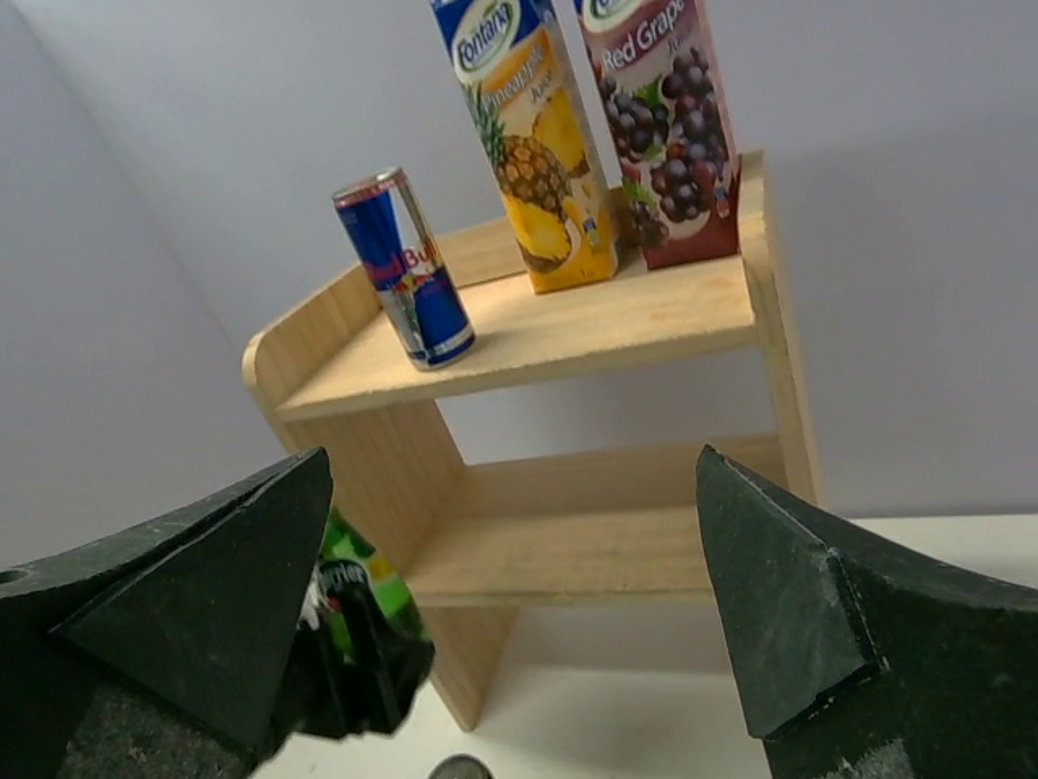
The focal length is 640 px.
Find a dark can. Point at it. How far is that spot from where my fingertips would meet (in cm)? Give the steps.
Where the fingertips would meet: at (509, 465), depth ≈ 14.9 cm
Dark can: at (380, 211), depth ≈ 40.8 cm
Forward = object depth - fingertip depth = 40.8 - 14.9 = 25.9 cm
Right of the fingertips ≈ -9.2 cm
Down from the fingertips ≈ -13.0 cm
Total distance = sqrt(forward^2 + right^2 + down^2) = sqrt(25.9^2 + (-9.2)^2 + (-13.0)^2) = 30.4 cm
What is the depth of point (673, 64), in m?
0.40
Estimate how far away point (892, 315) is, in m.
0.63
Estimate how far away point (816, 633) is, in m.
0.08
